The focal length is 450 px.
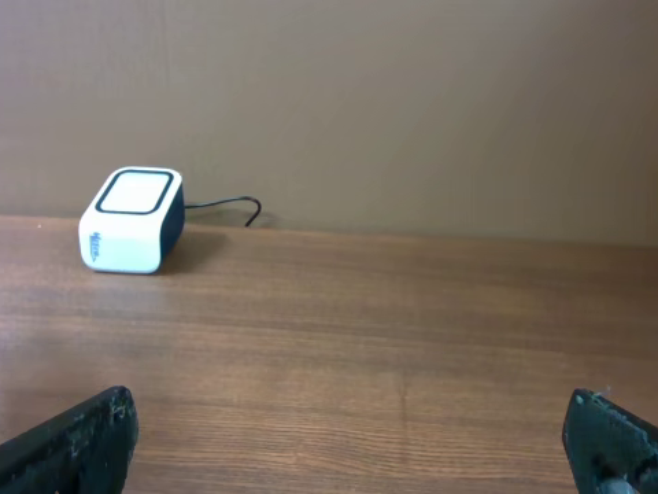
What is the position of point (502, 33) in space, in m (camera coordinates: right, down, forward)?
(0.209, -0.257, 0.522)

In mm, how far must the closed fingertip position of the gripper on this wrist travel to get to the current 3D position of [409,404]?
269

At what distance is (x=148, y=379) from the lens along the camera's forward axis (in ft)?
1.180

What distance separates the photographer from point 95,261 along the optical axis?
1.647 ft

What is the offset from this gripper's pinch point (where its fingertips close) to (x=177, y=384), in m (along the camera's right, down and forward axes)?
(-0.123, 0.074, 0.261)

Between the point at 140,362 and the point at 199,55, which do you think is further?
the point at 199,55

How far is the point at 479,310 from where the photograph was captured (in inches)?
18.17

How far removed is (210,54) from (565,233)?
54.0 cm

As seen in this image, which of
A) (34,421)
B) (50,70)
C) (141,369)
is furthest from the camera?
(50,70)

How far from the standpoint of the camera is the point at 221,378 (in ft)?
1.192

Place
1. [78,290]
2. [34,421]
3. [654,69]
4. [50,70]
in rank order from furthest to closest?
[50,70] → [654,69] → [78,290] → [34,421]

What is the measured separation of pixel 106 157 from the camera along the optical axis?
0.614 meters

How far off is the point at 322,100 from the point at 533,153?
0.946 ft

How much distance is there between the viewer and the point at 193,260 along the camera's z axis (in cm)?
54.1

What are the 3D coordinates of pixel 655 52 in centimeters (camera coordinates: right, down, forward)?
(40.1, -23.8, 51.9)

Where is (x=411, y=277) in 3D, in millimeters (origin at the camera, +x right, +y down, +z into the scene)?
(98, 36, 521)

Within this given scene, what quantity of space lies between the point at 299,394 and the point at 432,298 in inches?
7.81

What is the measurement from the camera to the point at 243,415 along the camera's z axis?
0.330 m

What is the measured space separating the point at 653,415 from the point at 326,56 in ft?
1.622

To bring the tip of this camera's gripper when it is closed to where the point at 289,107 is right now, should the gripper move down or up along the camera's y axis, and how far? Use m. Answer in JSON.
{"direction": "up", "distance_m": 0.213}

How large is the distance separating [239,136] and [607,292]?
0.498m

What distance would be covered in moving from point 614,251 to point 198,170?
59.7cm

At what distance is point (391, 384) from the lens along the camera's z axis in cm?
36.1

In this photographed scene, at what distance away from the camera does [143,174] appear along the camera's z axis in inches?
21.59

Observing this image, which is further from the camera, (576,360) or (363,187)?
(363,187)

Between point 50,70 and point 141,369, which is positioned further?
point 50,70

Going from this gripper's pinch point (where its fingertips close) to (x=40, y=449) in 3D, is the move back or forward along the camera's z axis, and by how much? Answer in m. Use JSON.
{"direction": "back", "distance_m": 0.025}
